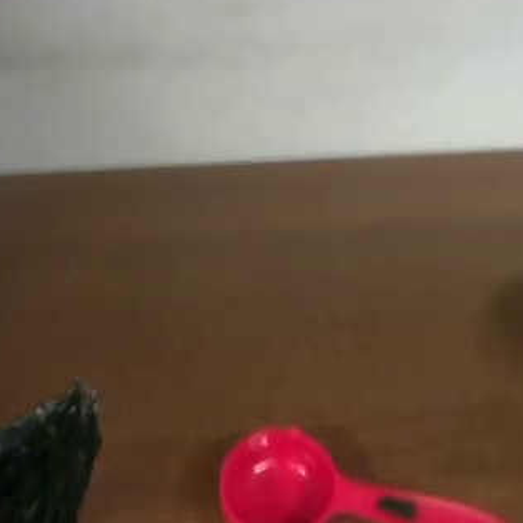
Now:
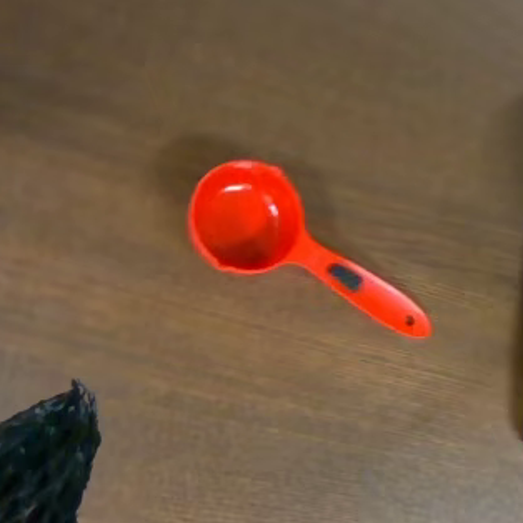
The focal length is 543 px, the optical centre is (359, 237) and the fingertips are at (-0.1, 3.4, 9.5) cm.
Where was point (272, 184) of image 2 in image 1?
[292, 446]
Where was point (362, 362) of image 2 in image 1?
out of view
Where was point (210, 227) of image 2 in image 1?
[247, 512]
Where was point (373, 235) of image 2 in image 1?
[412, 463]
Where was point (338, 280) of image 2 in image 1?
[391, 513]
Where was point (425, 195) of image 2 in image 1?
[445, 408]
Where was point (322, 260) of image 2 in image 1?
[367, 498]
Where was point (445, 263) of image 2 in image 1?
[495, 463]
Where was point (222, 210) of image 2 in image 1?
[254, 492]
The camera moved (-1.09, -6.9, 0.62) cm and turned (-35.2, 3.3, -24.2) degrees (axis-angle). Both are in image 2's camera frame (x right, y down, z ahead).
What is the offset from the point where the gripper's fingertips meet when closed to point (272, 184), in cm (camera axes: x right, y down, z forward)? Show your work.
Match in image 1: (292, 446)
Lens distortion: small
With the camera's turn undone = (292, 446) rotated by (35.2, -3.3, 24.2) degrees = (254, 58)
Shift in y = 58 - 184 = -126 px
Pixels from centre = 58 - 237 = -179 px
Depth = (focal length · move down - pixels from centre · move ahead) / shift = (543 · (-6.9) - (-179) · 0.62) / (-126) = (-3746.7 - (-110.98)) / (-126) = -3635.72 / (-126) = 28.9 cm
Right of the camera = (x - centre x) · depth / focal length = (272 - 359) · 28.9 / 543 = -4.6 cm
Down from the camera = (y - centre y) · depth / focal length = (184 - 237) · 28.9 / 543 = -2.8 cm
From the fingertips = (right, down, depth) - fingertips = (-4.6, -2.8, 28.9) - (-0.1, 3.4, 9.5) = (-4.5, -6.2, 19.4) cm
Would the fingertips close on that exact spot? no
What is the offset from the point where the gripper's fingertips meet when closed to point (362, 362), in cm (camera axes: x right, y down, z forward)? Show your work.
Match in image 1: out of view, so can't triangulate
Estimated depth ≈ 30.1 cm
Right of the camera = (x - centre x) · depth / focal length = (362 - 359) · 30.1 / 543 = 0.2 cm
Down from the camera = (y - centre y) · depth / focal length = (362 - 237) · 30.1 / 543 = 6.9 cm
From the fingertips = (right, down, depth) - fingertips = (0.2, 6.9, 30.1) - (-0.1, 3.4, 9.5) = (0.3, 3.5, 20.6) cm
Would the fingertips close on that exact spot? no
